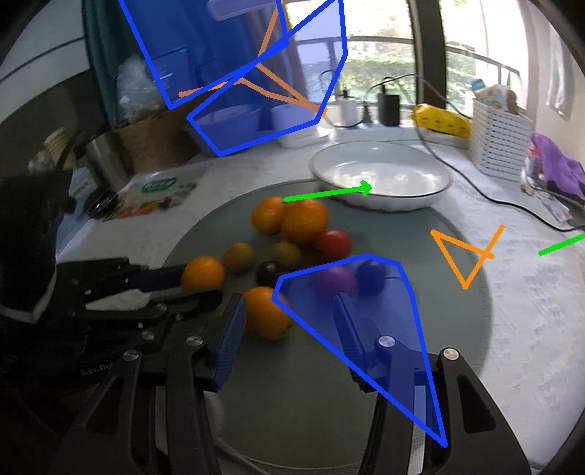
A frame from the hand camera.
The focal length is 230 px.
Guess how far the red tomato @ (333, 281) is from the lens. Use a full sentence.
The range from the camera to the red tomato @ (333, 281) is 14.4 centimeters.
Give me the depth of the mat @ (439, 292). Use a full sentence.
The mat @ (439, 292) is at a depth of 14.4 centimeters.
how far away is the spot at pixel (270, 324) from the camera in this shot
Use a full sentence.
The estimated depth of the spot at pixel (270, 324) from the camera is 12.9 centimeters.
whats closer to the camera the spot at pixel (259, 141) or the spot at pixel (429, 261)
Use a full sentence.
Between the spot at pixel (259, 141) and the spot at pixel (429, 261), the one that comes first in depth is the spot at pixel (429, 261).
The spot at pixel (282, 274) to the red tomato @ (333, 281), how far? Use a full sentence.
Going straight from the spot at pixel (282, 274) to the red tomato @ (333, 281) covers 3.9 centimeters.
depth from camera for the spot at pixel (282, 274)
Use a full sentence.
The distance from the camera to the spot at pixel (282, 274) comes out to 16.3 centimeters.
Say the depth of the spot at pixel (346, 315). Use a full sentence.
The distance from the camera to the spot at pixel (346, 315) is 9.5 centimeters.
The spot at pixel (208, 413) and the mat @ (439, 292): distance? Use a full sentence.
The direct distance between the spot at pixel (208, 413) and the mat @ (439, 292) works out to 18.5 centimeters.
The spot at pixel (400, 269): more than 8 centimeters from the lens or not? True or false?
True.
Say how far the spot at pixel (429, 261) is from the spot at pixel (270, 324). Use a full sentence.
The spot at pixel (270, 324) lies at a distance from the spot at pixel (429, 261) of about 14.1 centimeters.
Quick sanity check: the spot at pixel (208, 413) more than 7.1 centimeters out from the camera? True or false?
True.
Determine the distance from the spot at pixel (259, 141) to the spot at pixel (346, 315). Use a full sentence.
The vector from the spot at pixel (259, 141) to the spot at pixel (346, 315) has a length of 45.5 centimeters.
